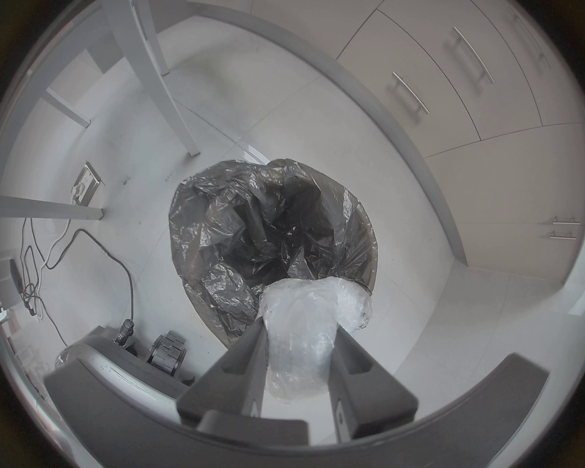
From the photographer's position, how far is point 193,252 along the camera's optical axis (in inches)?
4.98

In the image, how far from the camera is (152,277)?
0.317 meters

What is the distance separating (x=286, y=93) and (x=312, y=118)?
0.124 m

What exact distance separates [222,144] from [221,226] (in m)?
0.333

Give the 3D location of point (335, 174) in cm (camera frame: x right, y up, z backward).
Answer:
(13.4, 18.6, -45.8)

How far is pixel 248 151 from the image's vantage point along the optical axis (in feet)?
1.251

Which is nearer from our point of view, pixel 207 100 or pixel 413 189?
pixel 207 100

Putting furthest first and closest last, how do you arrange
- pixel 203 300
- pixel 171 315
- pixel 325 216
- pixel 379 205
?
pixel 379 205 > pixel 171 315 > pixel 325 216 > pixel 203 300

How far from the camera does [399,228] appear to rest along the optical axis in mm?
550

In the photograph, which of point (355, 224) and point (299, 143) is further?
point (299, 143)

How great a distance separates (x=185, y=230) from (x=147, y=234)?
1.074 feet

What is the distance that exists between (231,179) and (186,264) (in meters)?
0.091

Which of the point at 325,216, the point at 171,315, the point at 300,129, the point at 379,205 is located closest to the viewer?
the point at 325,216

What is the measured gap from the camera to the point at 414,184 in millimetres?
578

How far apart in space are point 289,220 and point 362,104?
607 mm

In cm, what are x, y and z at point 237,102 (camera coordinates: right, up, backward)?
(-16.1, 38.5, -36.3)

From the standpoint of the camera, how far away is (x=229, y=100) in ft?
1.168

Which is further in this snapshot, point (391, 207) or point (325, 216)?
point (391, 207)

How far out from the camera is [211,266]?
0.479ft

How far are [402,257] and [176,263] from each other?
718 mm

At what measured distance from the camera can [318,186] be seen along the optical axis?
0.534 ft

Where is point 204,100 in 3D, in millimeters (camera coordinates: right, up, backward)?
(-254, 392, -335)

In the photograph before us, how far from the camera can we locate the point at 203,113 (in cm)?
33.8
